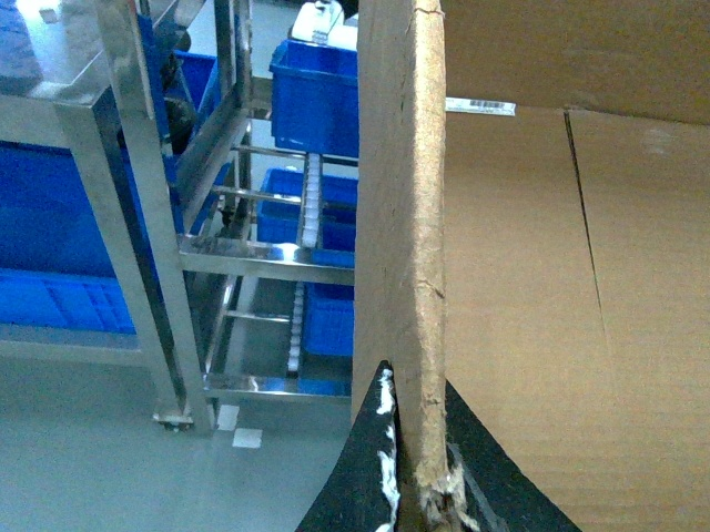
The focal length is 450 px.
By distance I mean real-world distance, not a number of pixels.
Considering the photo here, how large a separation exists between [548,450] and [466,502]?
8.21 inches

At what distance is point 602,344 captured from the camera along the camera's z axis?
272mm

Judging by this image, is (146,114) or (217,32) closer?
(146,114)

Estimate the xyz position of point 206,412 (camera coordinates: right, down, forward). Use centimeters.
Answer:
(-34.9, 30.0, 98.1)

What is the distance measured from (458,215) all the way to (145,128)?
382 millimetres

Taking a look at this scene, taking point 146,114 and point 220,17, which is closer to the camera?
point 146,114

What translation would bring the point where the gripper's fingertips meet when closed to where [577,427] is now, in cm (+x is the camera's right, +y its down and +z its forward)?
(11.0, 6.3, 15.1)

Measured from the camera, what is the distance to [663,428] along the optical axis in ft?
0.843

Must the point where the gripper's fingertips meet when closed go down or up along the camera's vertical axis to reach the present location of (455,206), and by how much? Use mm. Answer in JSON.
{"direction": "up", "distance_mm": 68}

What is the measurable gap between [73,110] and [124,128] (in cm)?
5.1

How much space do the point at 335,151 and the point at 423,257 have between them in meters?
0.944

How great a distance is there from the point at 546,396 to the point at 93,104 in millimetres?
516

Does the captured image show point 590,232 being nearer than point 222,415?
Yes

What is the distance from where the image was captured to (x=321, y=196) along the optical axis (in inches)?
32.69

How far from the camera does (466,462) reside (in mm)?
67

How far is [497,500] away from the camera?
0.062 metres

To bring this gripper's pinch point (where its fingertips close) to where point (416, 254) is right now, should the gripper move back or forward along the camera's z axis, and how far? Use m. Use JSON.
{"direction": "back", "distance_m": 0.025}

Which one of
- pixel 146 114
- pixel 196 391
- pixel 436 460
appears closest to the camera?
pixel 436 460

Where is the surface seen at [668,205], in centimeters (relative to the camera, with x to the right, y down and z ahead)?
(21.2, -5.0, 31.2)

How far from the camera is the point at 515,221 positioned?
29.4cm

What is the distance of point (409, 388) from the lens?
7.7cm

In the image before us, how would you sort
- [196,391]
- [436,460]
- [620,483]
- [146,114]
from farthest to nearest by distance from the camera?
[196,391] → [146,114] → [620,483] → [436,460]

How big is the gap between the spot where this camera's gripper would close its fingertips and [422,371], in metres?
0.028

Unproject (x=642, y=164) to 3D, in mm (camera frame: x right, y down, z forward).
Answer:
(199, -81, 321)

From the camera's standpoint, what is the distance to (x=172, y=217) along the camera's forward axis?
57.9 cm

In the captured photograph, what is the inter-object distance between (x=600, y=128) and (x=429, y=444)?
33.2 centimetres

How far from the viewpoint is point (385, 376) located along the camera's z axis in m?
0.081
